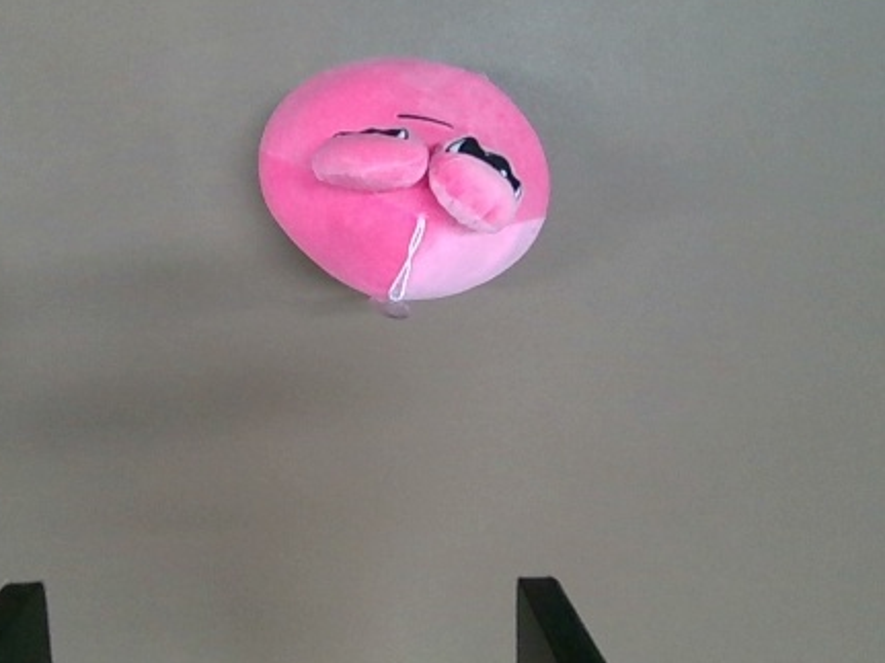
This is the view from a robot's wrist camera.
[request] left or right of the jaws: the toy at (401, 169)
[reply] right
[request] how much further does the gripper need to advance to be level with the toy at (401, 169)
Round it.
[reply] 26 cm
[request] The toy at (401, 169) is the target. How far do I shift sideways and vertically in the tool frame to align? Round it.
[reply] right by 5 cm and up by 10 cm
